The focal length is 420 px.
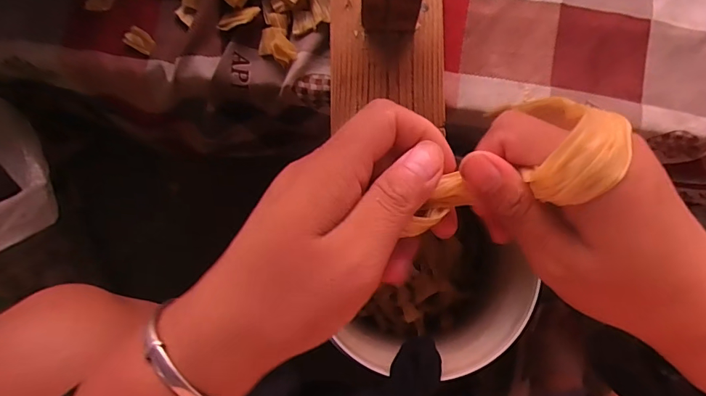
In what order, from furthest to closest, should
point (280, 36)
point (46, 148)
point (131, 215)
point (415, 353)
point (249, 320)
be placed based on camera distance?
point (131, 215), point (46, 148), point (415, 353), point (280, 36), point (249, 320)

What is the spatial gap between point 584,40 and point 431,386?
0.347 metres

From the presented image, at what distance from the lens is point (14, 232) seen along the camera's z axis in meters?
0.342

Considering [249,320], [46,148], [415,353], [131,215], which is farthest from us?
[131,215]

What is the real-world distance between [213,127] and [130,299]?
21.8cm

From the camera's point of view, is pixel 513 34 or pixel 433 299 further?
pixel 433 299

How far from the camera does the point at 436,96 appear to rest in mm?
318

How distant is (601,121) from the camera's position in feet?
0.544

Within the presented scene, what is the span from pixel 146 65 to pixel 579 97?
14.28 inches

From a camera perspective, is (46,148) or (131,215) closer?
(46,148)

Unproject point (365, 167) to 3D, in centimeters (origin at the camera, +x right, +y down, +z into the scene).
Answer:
(0.5, -1.2, 17.0)

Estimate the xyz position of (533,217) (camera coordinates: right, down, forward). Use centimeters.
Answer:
(7.5, 0.8, 17.3)

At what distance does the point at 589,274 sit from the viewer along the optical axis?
0.566 feet

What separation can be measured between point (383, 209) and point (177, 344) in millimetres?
94

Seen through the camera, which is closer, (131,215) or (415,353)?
(415,353)

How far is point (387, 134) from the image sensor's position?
0.177 meters

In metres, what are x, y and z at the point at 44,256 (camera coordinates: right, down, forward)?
(-0.416, 0.079, 0.566)

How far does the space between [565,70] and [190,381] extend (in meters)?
0.355

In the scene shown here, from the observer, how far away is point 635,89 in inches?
13.73

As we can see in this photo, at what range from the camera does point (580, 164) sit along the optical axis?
0.157m

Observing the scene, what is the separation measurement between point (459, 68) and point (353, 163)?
0.227m

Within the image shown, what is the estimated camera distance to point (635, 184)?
0.159m

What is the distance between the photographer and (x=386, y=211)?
16.2 centimetres
